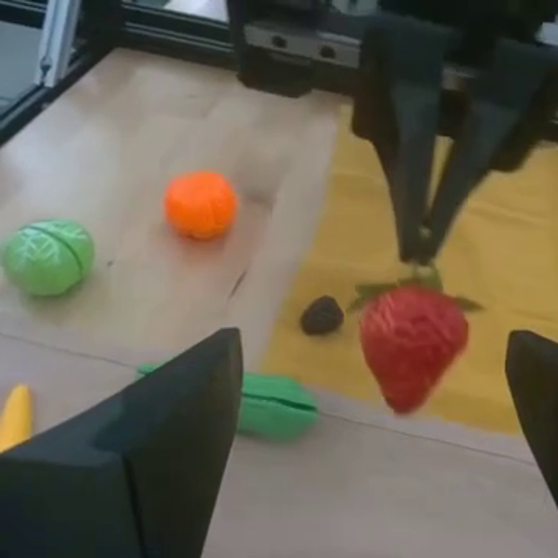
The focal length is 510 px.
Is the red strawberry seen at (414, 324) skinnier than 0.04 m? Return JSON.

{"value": true}

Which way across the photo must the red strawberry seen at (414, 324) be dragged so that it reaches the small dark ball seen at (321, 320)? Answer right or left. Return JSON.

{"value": "left"}

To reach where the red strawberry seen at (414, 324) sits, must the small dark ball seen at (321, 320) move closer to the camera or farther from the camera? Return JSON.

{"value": "closer"}

